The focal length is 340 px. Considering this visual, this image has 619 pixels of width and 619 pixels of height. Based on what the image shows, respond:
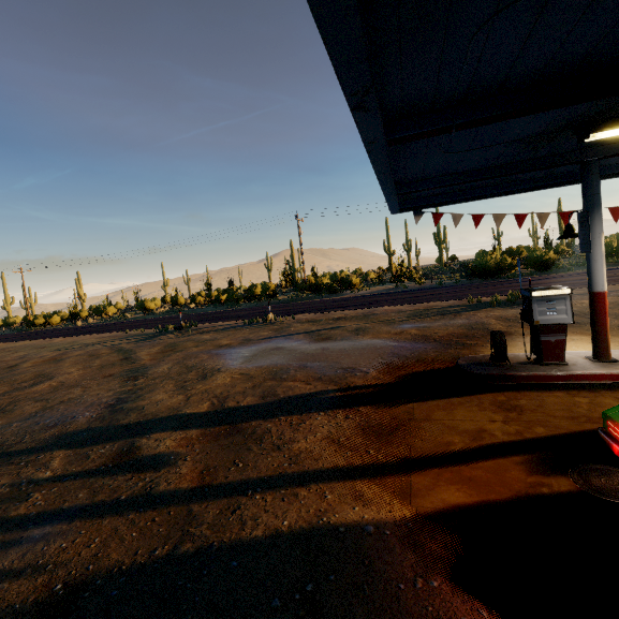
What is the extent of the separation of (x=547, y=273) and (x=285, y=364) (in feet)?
79.9

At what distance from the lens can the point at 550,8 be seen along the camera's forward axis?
96.8 inches

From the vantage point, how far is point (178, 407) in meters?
7.66

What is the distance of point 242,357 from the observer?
11.8 m

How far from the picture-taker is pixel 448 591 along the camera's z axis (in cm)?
285

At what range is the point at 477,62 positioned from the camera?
3.05 metres

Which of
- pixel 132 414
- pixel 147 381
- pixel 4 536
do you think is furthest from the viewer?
pixel 147 381

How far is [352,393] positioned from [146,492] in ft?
13.8

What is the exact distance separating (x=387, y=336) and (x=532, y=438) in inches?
289

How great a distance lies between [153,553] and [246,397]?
427cm

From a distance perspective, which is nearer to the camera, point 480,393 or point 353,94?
point 353,94

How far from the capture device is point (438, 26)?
2.48 metres

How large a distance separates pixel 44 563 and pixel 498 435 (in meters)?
5.72

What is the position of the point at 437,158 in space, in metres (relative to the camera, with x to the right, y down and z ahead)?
(2.18, -2.61, 5.90)

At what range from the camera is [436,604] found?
2.75m

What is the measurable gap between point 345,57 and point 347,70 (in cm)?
15

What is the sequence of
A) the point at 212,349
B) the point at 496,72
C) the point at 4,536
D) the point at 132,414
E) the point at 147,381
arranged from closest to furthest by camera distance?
the point at 496,72 < the point at 4,536 < the point at 132,414 < the point at 147,381 < the point at 212,349

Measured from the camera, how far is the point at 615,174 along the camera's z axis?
8.37 meters

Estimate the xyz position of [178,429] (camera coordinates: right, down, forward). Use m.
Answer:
(-2.48, 2.25, 6.46)

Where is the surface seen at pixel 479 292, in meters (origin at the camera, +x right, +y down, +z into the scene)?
(9.22, -0.97, 19.14)

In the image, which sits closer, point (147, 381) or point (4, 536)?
point (4, 536)

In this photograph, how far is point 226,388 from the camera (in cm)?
864

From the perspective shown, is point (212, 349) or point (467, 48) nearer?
point (467, 48)
